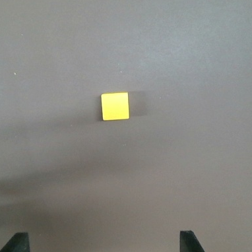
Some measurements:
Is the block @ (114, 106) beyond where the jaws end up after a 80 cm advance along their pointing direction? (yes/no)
no

